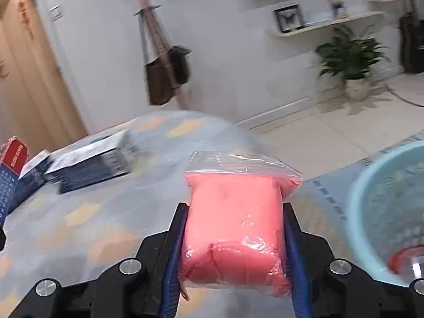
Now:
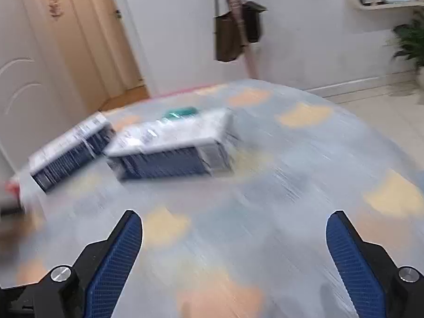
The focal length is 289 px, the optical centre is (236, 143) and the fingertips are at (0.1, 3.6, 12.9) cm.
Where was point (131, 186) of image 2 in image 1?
[66, 195]
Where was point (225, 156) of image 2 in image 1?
[124, 160]
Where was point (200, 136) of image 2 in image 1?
[106, 149]
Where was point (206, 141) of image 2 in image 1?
[108, 151]
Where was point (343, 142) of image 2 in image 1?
[206, 138]
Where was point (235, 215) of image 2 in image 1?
[129, 195]
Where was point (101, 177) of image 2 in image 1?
[46, 194]
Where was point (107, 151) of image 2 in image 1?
[45, 174]
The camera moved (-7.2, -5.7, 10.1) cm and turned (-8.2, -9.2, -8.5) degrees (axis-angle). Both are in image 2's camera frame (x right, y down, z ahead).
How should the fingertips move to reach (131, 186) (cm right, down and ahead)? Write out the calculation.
In image 1: (66, 195)
Lens distortion: large, but it mostly cancels out here
Corrected for the turn = (66, 195) rotated by (8.2, 9.2, 8.5) degrees = (122, 131)
Parallax in y = 131 − 186 = -55 px
Pixels from centre = 131 − 143 = -12 px
Depth = (focal length × move down − pixels from centre × move ahead) ÷ parallax = (289 × (-5.7) − (-12) × 10.1) ÷ (-55) = (-1647.3 − (-121.2)) ÷ (-55) = -1526.1 ÷ (-55) = 27.7 cm
Right of the camera ≈ -10.7 cm
Down from the camera ≈ 4.3 cm
From the fingertips = (right, down, depth) − fingertips = (-10.7, 4.3, 27.7) − (0.1, 3.6, 12.9) = (-10.8, 0.7, 14.8) cm
Would the fingertips close on that exact spot? no
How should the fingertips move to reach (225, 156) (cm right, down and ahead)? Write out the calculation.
In image 1: (124, 160)
Lens distortion: small
Corrected for the turn = (124, 160) rotated by (8.2, 9.2, 8.5) degrees = (176, 106)
Parallax in y = 106 − 156 = -50 px
Pixels from centre = 106 − 143 = -37 px
Depth = (focal length × move down − pixels from centre × move ahead) ÷ parallax = (289 × (-5.7) − (-37) × 10.1) ÷ (-50) = (-1647.3 − (-373.7)) ÷ (-50) = -1273.6 ÷ (-50) = 25.5 cm
Right of the camera = (x − centre x) × depth ÷ focal length = (225 − 236) × 25.5 ÷ 289 = -1.0 cm
Down from the camera = (y − centre y) × depth ÷ focal length = (156 − 143) × 25.5 ÷ 289 = 1.1 cm
From the fingertips = (right, down, depth) − fingertips = (-1.0, 1.1, 25.5) − (0.1, 3.6, 12.9) = (-1.1, -2.5, 12.6) cm
Would the fingertips close on that exact spot? no
